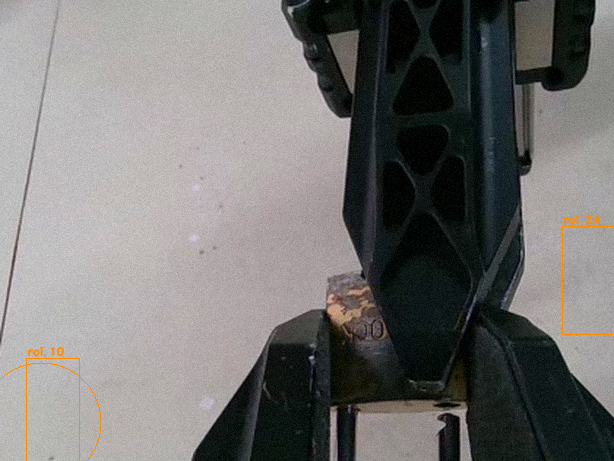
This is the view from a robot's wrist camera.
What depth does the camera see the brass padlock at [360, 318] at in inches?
around 3.6 inches
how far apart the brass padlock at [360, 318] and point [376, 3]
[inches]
around 2.4 inches
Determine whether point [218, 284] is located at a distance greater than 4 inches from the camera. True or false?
true
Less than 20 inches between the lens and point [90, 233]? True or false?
true
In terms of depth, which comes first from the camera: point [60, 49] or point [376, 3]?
point [376, 3]
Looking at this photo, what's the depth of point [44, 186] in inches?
around 13.1 inches
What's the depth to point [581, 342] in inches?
around 7.7 inches
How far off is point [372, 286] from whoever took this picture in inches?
around 3.6 inches
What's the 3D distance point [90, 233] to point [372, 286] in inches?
around 9.4 inches
